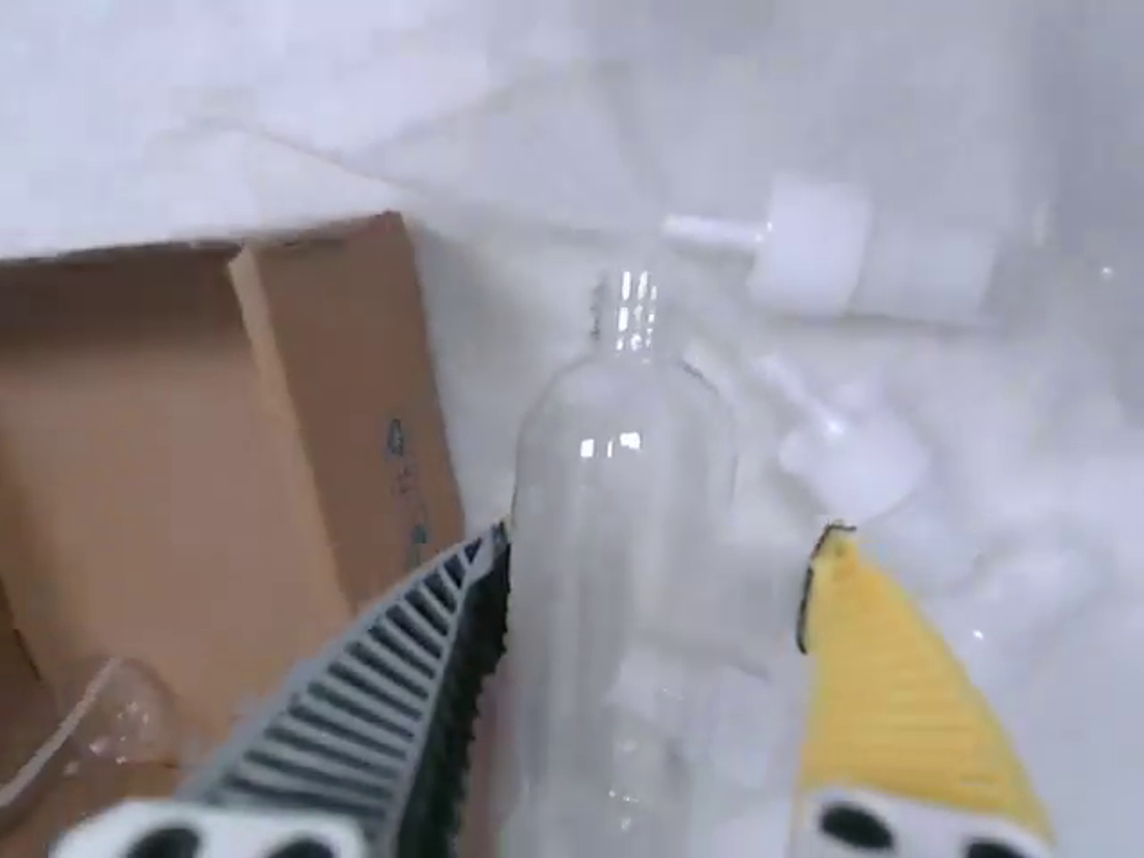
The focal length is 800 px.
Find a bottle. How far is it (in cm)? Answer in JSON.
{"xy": [832, 258], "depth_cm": 13.5}
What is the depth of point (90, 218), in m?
0.188
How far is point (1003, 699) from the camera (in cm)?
17.7
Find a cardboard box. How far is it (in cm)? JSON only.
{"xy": [224, 454], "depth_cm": 20.2}
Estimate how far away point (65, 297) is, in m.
0.197
